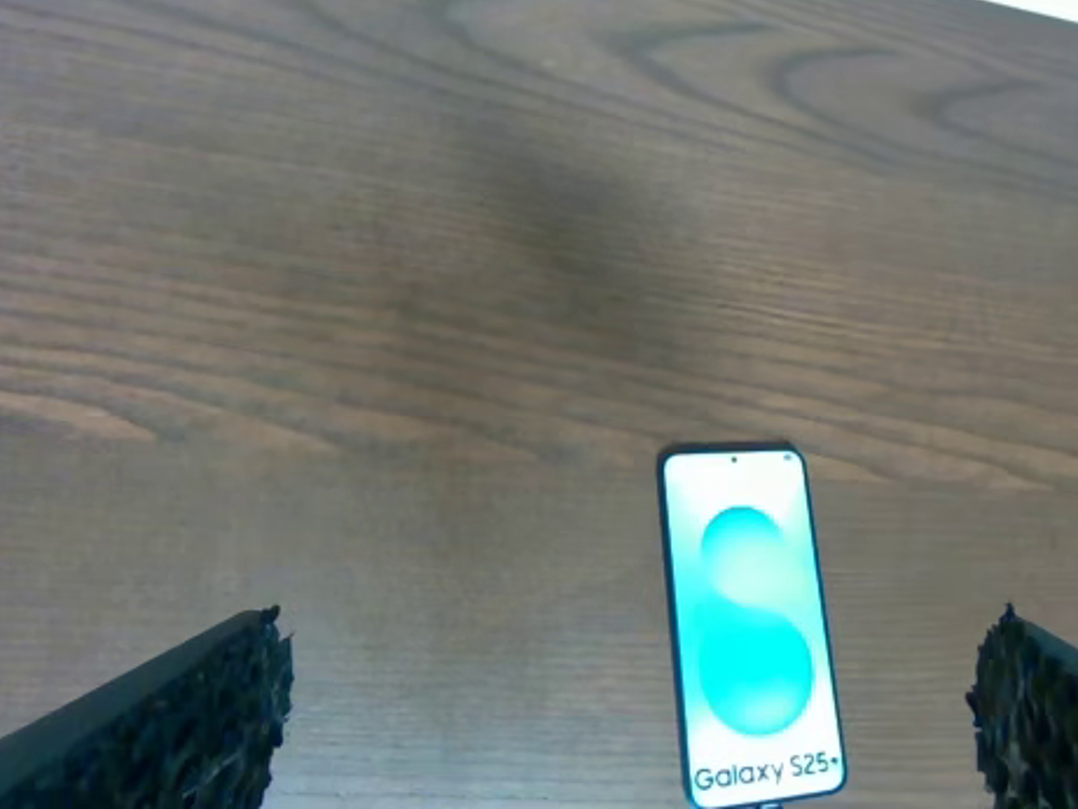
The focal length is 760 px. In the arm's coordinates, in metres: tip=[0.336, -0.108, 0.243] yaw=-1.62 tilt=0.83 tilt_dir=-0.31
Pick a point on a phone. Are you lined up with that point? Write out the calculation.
Phone: at (751, 637)
Going straight down, the gripper lands at: (474, 656)
Offset right in the image ≈ 0.124 m
Offset up in the image ≈ 0.010 m
Image right, in the arm's axes = (cos(yaw), sin(yaw)) = (cos(-1.62), sin(-1.62)) = (-0.049, -0.999)
Image up, in the arm's axes = (-sin(yaw), cos(yaw)) = (0.999, -0.049)
Move = offset right × image right + offset up × image up = 0.124 × (-0.049, -0.999) + 0.010 × (0.999, -0.049) = (0.004, -0.124) m
Goal = tip + move = (0.336, -0.108) + (0.004, -0.124) = (0.340, -0.232) m
Distance to move = √(0.004² + (-0.124)²) = 0.124 m
Lined up (within 0.02 m)? 0.124 ≥ 0.02, so no
